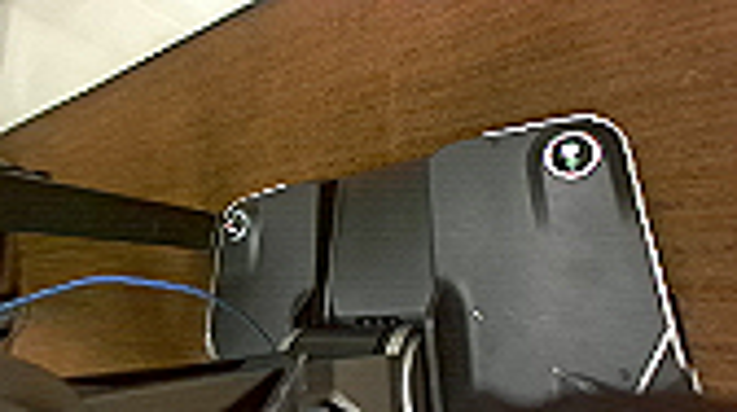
Is the gap between the camera and the surface at (462, 129) smaller than 26 cm? Answer: Nope
I want the one farther from the camera, the surface at (282, 28) or the surface at (379, 116). Reply in plain English. Answer: That's the surface at (282, 28).
Assess if the surface at (247, 252) is at a larger distance from the camera than the surface at (502, 159). Answer: Yep
Give the 3D distance separating the surface at (502, 159) and the surface at (282, 28). I need it in cm. Reply in plain English. Answer: The distance is about 68.1 cm.
How far off is the surface at (541, 177) from whoever took this picture? I need it in cm. Reply in plain English. Answer: Somewhere near 46.5 cm.
Distance of the surface at (537, 300) from the lens? I need it in cm. Reply in plain English. Answer: It's about 43.9 cm away.
